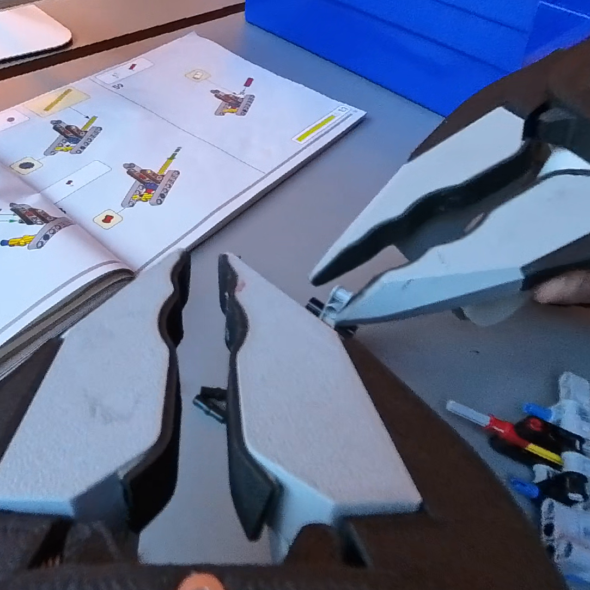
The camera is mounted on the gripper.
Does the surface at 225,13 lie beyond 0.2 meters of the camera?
Yes
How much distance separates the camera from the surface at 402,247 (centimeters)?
In camera coordinates, the surface at 402,247 has a depth of 21.5 centimeters.
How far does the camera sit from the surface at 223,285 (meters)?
The camera is separated from the surface at 223,285 by 0.128 meters.
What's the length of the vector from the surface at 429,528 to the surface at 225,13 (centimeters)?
Measured point to point, the surface at 429,528 and the surface at 225,13 are 55.9 centimeters apart.
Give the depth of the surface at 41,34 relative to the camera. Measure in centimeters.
The range from the camera to the surface at 41,34 is 37.6 centimeters.
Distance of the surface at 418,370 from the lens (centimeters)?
The estimated depth of the surface at 418,370 from the camera is 23.1 centimeters.
